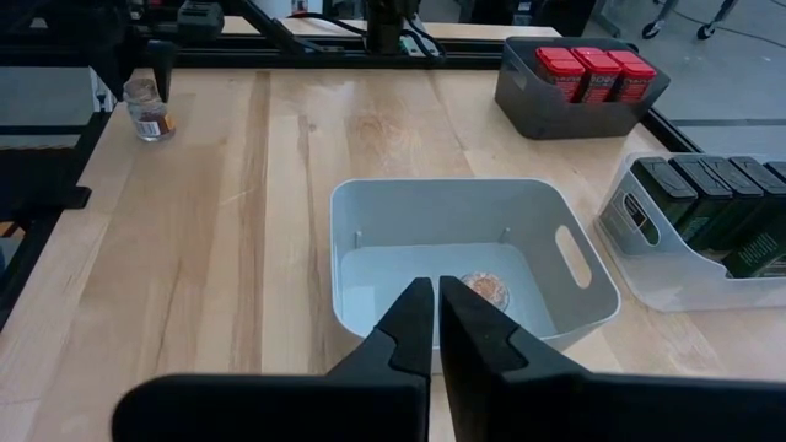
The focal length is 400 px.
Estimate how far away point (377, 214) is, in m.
0.356
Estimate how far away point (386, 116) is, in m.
0.532
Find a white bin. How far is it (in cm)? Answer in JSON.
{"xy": [678, 281], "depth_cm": 33.3}
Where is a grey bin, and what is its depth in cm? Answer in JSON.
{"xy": [415, 227], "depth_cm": 37.3}
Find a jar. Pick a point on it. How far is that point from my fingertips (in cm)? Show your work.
Where the fingertips would meet: at (434, 290), depth ~ 10.9 cm
Jar: at (151, 118), depth ~ 42.7 cm
Forward = object depth - fingertip depth = 42.7 - 10.9 = 31.8 cm
Right of the fingertips ~ -27.6 cm
Down from the fingertips ~ -13.2 cm
Total distance = sqrt(forward**2 + right**2 + down**2) = sqrt(31.8**2 + (-27.6)**2 + (-13.2)**2) = 44.1 cm
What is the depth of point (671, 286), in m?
0.341
